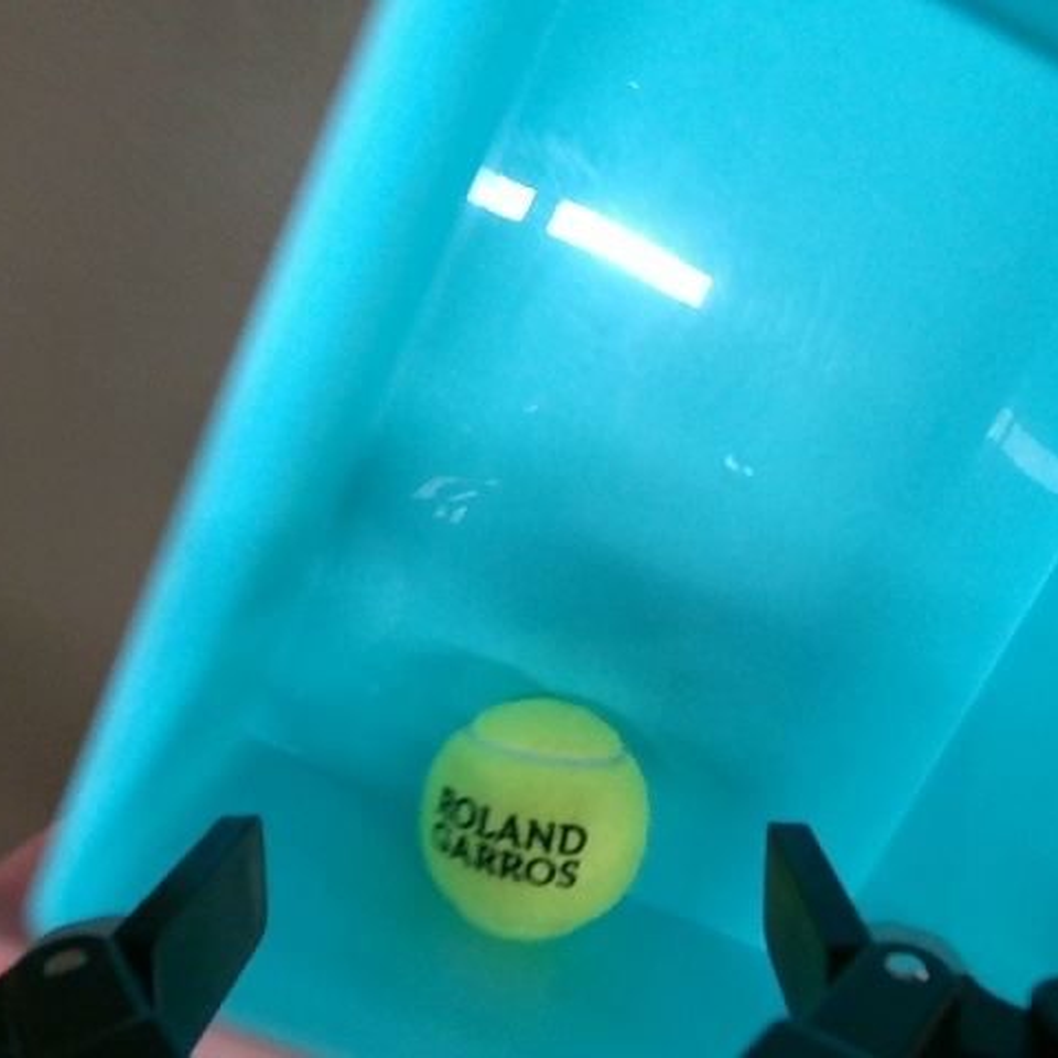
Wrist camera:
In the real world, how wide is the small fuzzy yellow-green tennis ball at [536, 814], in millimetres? The width across the small fuzzy yellow-green tennis ball at [536, 814] works out to 66 mm.
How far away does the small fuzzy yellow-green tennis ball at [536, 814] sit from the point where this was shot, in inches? The small fuzzy yellow-green tennis ball at [536, 814] appears at a camera distance of 9.1 in.
